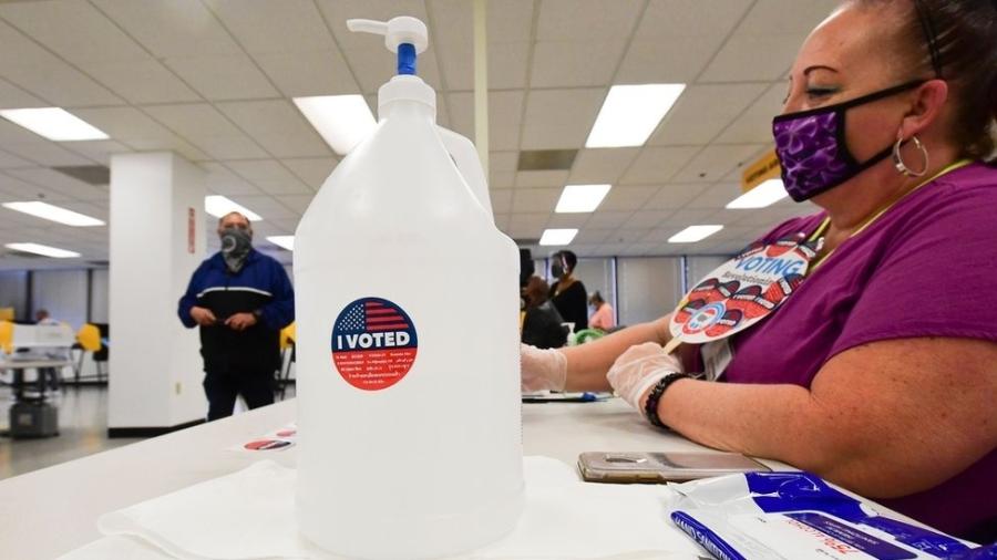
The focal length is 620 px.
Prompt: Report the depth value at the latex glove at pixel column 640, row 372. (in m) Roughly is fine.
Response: I'd say 0.65 m.

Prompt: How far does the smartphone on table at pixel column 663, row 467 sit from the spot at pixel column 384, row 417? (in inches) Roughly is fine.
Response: The distance is about 9 in.

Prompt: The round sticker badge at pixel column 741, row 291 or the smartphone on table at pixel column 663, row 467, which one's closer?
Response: It looks like the smartphone on table is nearer.

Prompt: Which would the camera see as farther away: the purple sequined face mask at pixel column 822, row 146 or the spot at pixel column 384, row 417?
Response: I think the purple sequined face mask at pixel column 822, row 146.

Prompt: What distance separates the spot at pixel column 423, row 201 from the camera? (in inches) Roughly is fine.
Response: I'd say 13 in.

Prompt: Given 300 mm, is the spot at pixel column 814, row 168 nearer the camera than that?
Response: no

